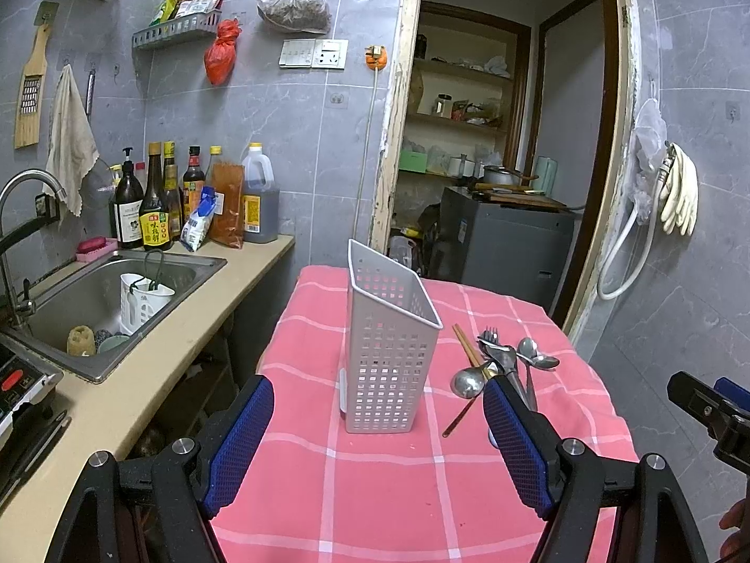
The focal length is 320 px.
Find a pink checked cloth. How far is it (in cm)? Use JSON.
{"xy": [340, 527], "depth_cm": 20.4}
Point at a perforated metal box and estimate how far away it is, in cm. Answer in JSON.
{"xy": [395, 322], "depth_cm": 24.6}
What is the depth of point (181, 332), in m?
0.396
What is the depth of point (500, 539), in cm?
20.3
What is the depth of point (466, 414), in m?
0.345
